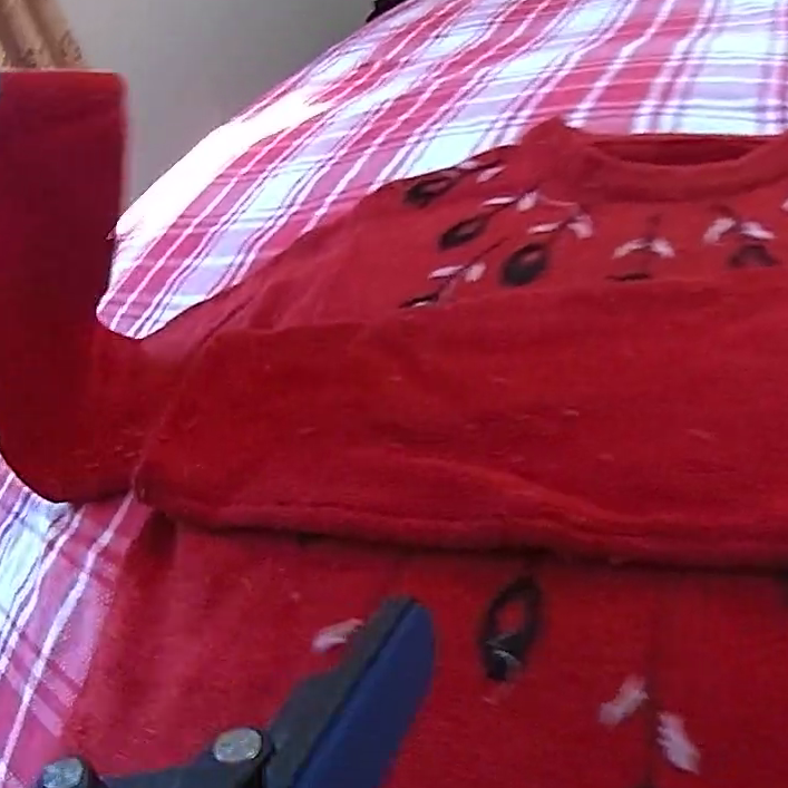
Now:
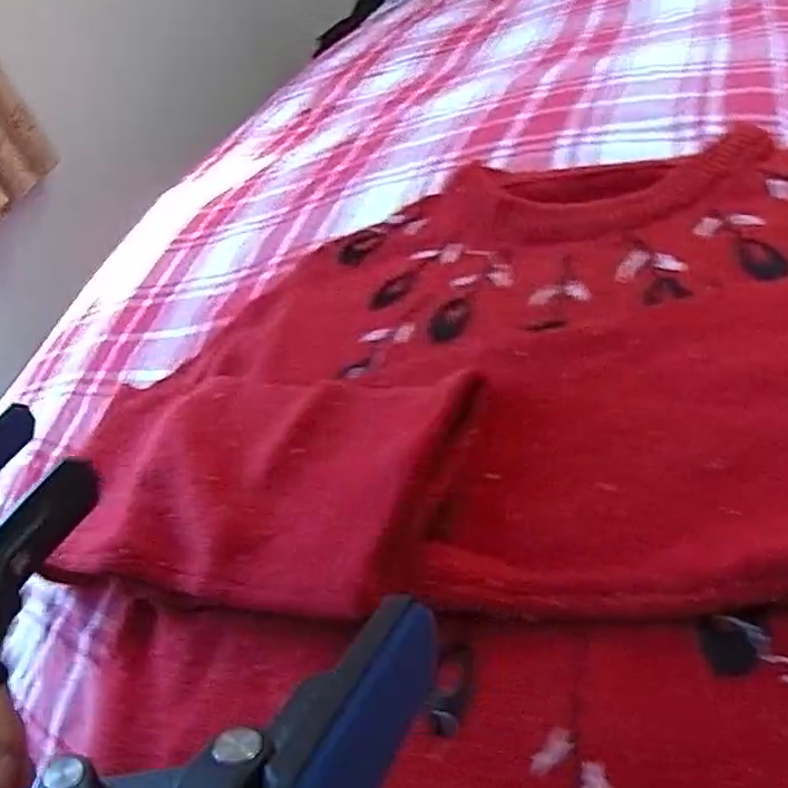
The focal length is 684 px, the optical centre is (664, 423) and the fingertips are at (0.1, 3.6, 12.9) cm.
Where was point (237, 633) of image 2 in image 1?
[272, 557]
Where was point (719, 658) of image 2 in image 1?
out of view
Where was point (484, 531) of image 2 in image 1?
[562, 468]
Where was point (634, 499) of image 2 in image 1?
[730, 449]
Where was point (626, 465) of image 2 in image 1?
[721, 415]
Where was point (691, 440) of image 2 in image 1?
out of view
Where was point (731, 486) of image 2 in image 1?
out of view
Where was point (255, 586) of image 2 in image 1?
[297, 509]
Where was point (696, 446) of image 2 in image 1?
out of view
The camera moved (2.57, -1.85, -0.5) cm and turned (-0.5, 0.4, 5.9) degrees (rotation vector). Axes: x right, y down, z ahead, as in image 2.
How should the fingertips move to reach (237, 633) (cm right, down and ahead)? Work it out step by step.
Match in image 1: (272, 557)
Lens distortion: too large to triangulate
Estimated depth ~ 20.3 cm
Right of the camera ~ -15.3 cm
Down from the camera ~ 7.6 cm
Offset = (right, down, depth) - fingertips = (-15.3, 7.6, 20.3) - (0.1, 3.6, 12.9) = (-15.4, 4.0, 7.4) cm
Between the fingers? no
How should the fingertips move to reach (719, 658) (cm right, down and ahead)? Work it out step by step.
Match in image 1: out of view, so can't triangulate
Estimated depth ~ 16.5 cm
Right of the camera ~ 1.4 cm
Down from the camera ~ 5.9 cm
Offset = (right, down, depth) - fingertips = (1.4, 5.9, 16.5) - (0.1, 3.6, 12.9) = (1.3, 2.3, 3.6) cm
Between the fingers? no
